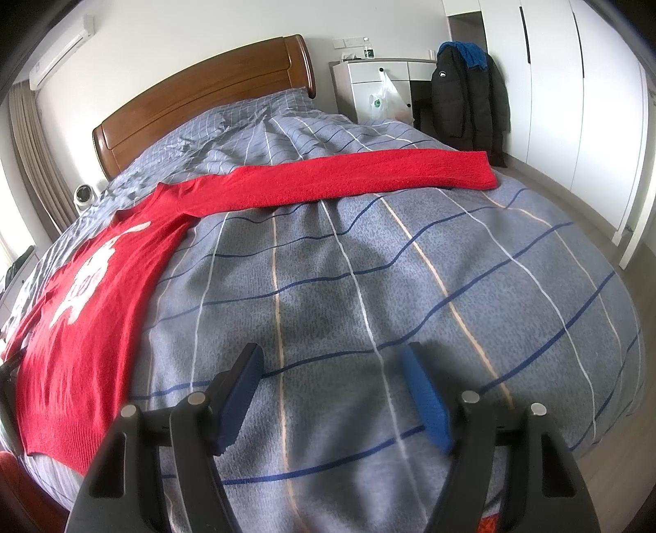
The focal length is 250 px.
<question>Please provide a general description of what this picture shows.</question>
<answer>The picture shows a bedroom in which a garment is spread across a bed with patterned bedding, with furniture along the walls and a pair of black gripper jaws in the foreground.</answer>
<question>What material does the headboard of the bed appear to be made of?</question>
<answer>The headboard appears to be made of wood.</answer>
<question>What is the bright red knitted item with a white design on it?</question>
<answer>It is a long-sleeved sweater.</answer>
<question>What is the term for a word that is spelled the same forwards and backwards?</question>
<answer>A palindrome</answer>
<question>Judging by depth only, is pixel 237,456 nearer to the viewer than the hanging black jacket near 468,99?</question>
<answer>Yes.</answer>
